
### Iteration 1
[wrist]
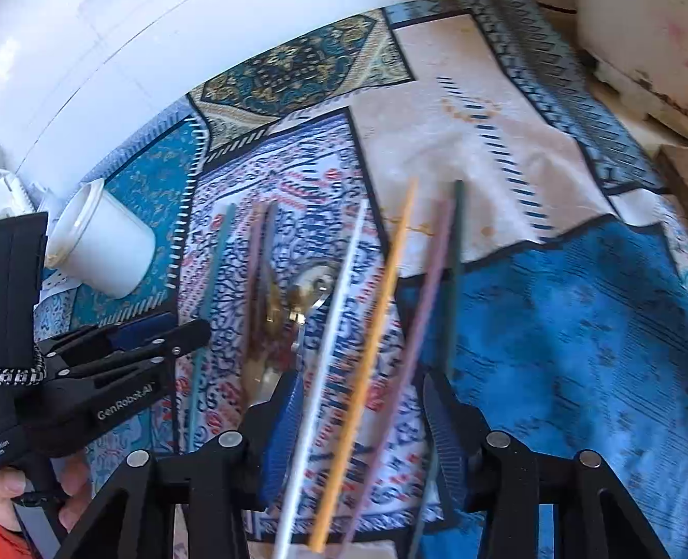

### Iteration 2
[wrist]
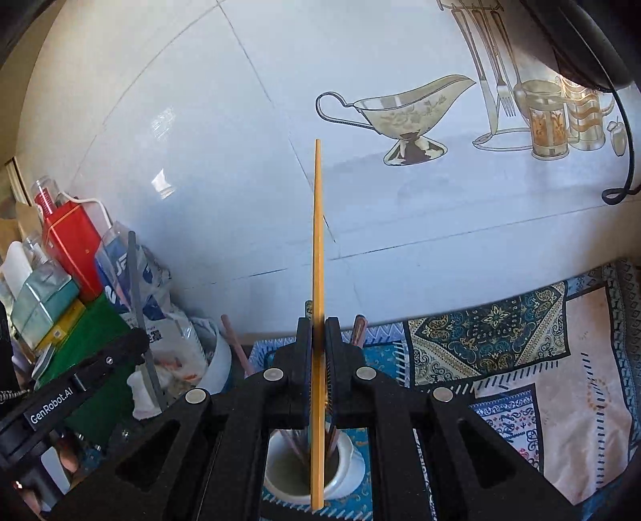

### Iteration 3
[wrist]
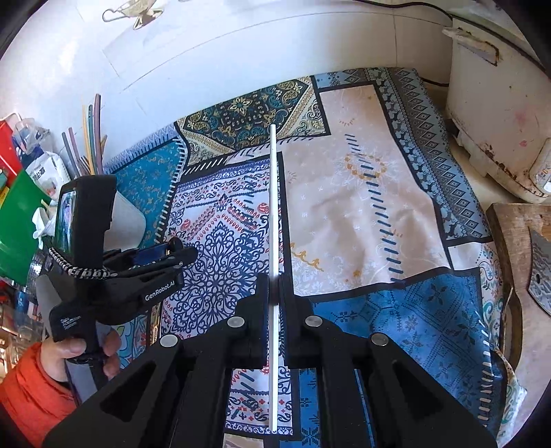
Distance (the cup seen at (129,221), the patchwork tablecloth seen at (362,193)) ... 12in
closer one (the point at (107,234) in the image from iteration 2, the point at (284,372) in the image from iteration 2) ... the point at (284,372) in the image from iteration 2
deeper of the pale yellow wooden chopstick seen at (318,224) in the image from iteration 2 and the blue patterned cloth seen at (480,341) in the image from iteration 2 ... the blue patterned cloth
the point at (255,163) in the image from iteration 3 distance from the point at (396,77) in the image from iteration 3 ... 11in
